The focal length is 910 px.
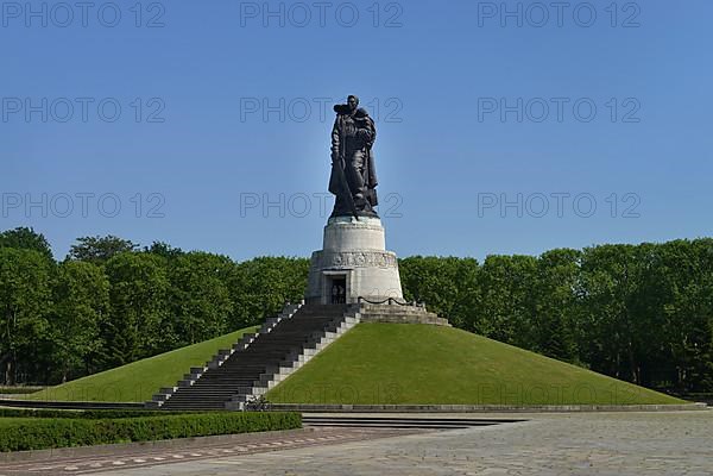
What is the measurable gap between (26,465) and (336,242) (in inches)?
1664

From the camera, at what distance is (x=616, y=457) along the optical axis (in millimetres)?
22203

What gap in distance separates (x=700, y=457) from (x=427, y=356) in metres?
30.4

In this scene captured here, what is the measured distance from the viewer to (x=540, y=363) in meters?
55.4

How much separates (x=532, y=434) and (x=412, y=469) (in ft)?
36.9

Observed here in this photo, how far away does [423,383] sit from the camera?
157 ft

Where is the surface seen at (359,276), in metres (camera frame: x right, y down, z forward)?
(0.20, 2.58, 61.12)

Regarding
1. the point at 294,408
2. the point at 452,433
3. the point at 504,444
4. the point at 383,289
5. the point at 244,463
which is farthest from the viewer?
the point at 383,289

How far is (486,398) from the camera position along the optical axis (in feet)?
153

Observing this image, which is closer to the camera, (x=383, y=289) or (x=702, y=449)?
(x=702, y=449)

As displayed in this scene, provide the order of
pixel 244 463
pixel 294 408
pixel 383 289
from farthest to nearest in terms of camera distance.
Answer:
pixel 383 289 → pixel 294 408 → pixel 244 463

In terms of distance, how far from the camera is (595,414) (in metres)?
43.8

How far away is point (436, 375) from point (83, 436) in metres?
28.1

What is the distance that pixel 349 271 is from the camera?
201 feet

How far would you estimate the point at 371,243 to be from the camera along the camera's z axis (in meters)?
62.3

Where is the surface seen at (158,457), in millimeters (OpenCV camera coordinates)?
(-4979, 5517, 23000)

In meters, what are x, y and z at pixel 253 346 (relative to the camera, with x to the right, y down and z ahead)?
(-6.12, 6.47, 54.41)

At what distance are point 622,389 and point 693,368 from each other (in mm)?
27375

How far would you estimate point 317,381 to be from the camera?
4778 cm

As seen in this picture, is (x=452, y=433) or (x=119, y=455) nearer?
(x=119, y=455)

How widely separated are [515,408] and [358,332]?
45.4 feet

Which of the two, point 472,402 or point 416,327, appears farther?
point 416,327

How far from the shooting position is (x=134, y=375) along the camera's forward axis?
2196 inches
